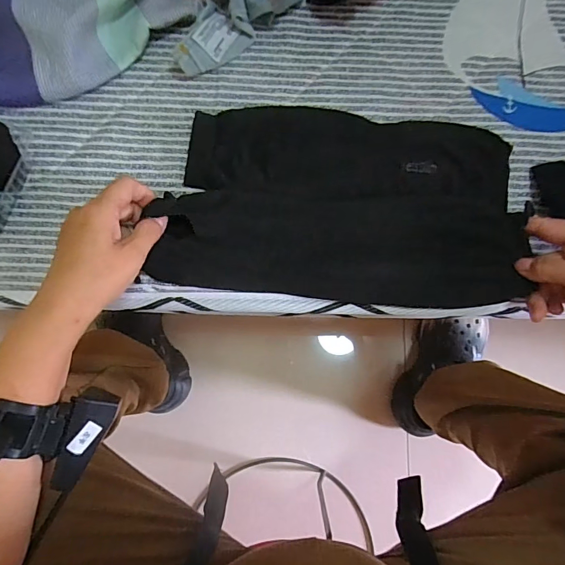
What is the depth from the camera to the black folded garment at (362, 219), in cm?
36.4
